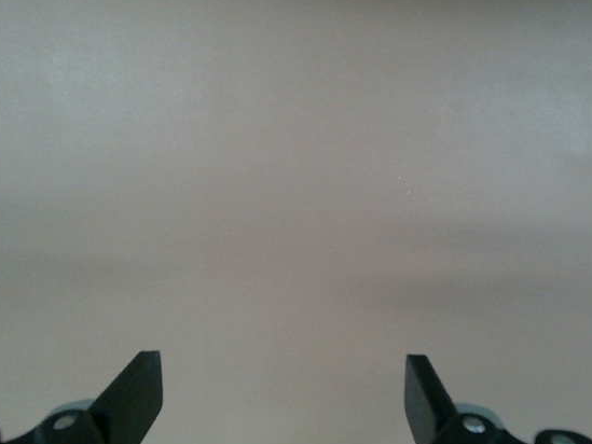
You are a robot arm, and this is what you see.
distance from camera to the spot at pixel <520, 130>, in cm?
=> 52.4 cm
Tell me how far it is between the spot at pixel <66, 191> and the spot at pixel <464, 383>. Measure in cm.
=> 60.0 cm
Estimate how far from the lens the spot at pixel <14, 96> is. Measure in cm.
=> 52.4 cm
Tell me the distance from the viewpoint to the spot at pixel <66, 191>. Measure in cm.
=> 54.5 cm
